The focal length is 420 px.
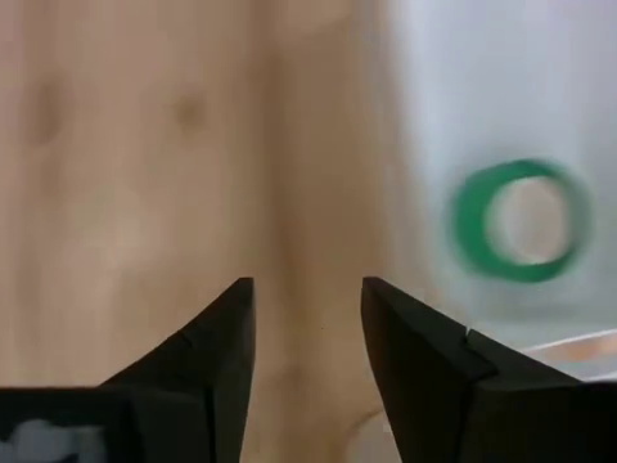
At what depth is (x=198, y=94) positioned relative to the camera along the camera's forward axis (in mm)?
205

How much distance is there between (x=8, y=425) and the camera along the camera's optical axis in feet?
0.110

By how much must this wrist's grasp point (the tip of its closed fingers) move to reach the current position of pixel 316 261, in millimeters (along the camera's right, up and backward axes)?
(1, 3, -106)

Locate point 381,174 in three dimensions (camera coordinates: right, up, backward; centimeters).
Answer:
(3.8, 3.0, -22.6)

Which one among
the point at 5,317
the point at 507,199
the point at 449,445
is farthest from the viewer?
the point at 507,199

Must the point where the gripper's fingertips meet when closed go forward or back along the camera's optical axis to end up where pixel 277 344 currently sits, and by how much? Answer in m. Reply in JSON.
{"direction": "forward", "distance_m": 0.100}

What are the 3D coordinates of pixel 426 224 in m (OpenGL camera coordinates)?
(0.063, 0.004, -0.230)

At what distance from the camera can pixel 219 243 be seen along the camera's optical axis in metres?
0.205

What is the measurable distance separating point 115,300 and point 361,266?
0.124 m

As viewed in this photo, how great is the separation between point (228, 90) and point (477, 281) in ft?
0.551

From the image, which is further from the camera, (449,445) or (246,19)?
(246,19)

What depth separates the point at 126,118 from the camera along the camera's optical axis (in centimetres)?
19.7

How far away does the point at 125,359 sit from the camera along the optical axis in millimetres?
192

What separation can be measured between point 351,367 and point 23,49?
0.732ft

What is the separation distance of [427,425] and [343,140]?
16.9 centimetres

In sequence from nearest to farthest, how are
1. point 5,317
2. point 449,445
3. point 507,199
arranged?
point 449,445 → point 5,317 → point 507,199

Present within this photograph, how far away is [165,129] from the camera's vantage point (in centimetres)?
20.1

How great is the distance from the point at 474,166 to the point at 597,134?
7.4cm

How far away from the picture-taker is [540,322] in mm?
235

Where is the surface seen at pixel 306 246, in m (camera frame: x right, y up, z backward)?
(-0.001, -0.008, -0.215)

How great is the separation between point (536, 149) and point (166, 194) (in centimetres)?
20.8

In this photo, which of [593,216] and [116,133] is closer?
[116,133]

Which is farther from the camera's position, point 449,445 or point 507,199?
point 507,199

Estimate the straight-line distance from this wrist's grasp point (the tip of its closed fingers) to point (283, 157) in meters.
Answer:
0.120

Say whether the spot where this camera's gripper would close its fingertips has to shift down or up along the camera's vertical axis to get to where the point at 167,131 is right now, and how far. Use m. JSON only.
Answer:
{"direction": "up", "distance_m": 0.068}

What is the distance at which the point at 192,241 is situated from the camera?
0.202 metres

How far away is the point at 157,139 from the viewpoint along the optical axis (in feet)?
0.655
